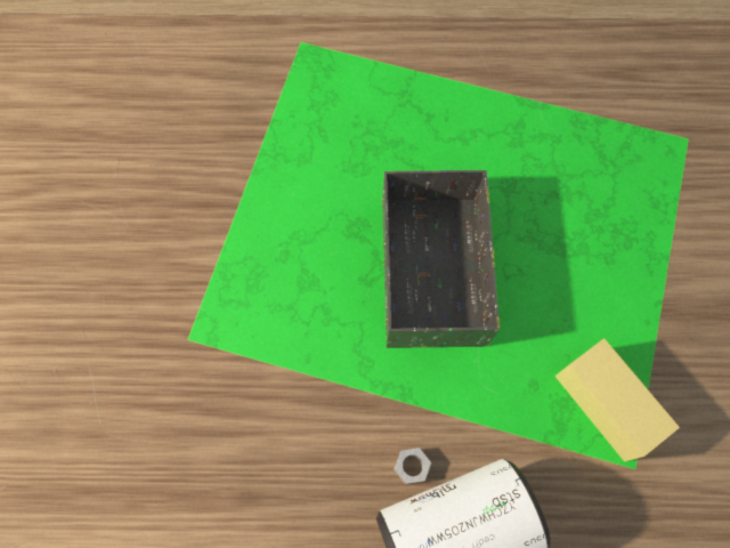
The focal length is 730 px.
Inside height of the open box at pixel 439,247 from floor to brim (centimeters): 5.4 centimetres
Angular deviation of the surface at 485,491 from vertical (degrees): 56°
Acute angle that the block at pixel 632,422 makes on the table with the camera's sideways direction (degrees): 54°
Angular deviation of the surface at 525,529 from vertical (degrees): 70°
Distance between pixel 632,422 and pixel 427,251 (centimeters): 22.1 centimetres
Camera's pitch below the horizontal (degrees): 71°
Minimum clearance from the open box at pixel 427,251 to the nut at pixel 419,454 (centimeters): 8.5 centimetres
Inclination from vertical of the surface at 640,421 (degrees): 90°
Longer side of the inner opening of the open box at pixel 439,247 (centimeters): 13.5 centimetres
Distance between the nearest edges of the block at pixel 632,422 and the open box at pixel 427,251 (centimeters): 6.1 centimetres
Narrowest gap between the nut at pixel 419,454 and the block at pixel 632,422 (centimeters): 13.0 centimetres
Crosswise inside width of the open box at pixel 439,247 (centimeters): 8.3 centimetres
